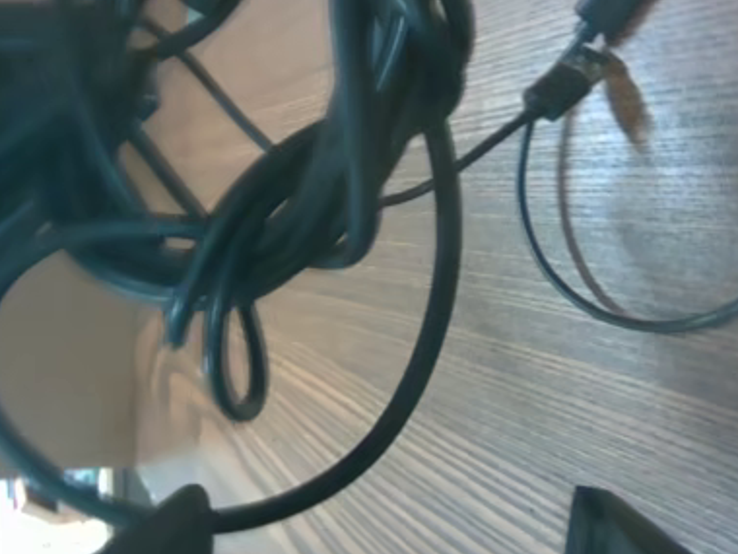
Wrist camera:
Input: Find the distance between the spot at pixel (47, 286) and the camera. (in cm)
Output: Approximately 81.6 cm.
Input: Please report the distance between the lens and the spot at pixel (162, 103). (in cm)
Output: Depth: 72.5 cm.
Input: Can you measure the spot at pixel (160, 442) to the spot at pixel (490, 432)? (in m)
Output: Roughly 0.610 m.
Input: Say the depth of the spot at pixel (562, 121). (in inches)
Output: 8.4 in, roughly.
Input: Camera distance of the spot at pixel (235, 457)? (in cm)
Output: The spot at pixel (235, 457) sits about 51.9 cm away.
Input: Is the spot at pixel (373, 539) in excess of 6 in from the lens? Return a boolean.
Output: true
